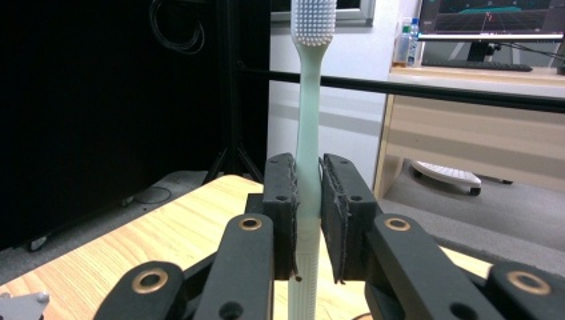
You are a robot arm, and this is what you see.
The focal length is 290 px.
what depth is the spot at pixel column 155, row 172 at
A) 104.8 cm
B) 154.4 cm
B
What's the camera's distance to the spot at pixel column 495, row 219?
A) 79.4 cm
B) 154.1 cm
B
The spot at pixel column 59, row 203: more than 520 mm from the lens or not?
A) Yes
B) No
A
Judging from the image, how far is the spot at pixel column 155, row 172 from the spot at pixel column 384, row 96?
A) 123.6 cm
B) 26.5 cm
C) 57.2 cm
A
